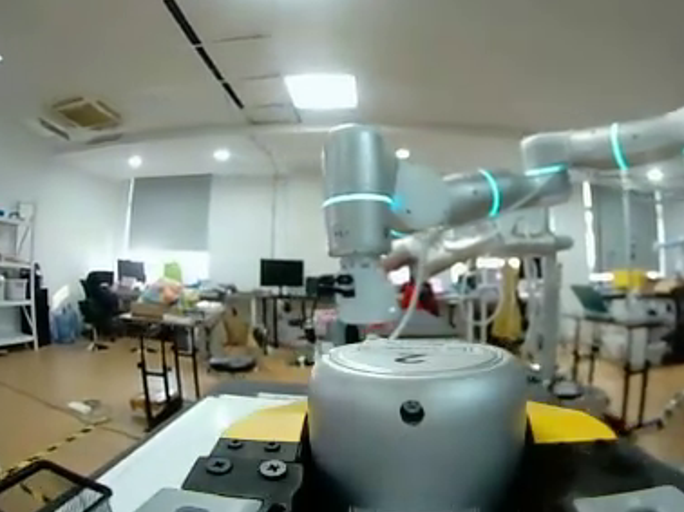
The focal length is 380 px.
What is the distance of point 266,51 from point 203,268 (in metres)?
3.14

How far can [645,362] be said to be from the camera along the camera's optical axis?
1.69 metres

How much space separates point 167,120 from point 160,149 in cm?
64.4

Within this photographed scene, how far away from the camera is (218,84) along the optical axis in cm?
311.0

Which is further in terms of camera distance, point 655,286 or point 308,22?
point 655,286

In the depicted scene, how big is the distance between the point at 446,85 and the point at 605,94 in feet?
5.03

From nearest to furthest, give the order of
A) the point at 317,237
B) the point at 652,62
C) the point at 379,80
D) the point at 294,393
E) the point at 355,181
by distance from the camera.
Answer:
the point at 355,181 → the point at 294,393 → the point at 652,62 → the point at 379,80 → the point at 317,237

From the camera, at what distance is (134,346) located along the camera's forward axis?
4.49 metres

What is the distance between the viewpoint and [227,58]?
2.69 m

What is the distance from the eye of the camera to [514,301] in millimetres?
3769

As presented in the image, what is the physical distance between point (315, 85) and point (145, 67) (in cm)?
154.7

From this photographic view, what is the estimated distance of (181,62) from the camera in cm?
266.1

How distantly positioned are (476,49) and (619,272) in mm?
3384

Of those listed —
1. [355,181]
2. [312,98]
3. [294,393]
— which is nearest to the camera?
[355,181]

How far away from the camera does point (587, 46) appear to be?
2063mm

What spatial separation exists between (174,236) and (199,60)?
2881 mm

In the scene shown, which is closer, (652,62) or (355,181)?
(355,181)

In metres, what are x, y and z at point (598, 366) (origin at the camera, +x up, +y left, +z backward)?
(-1.092, -2.346, -2.920)

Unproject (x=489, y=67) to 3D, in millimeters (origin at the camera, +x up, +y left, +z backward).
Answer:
(1529, -1129, -2656)

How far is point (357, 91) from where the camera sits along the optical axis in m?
3.29

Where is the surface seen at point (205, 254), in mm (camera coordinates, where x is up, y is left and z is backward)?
(11, 1857, -4962)

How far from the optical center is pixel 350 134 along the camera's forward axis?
0.53 m

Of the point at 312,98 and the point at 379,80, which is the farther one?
the point at 312,98
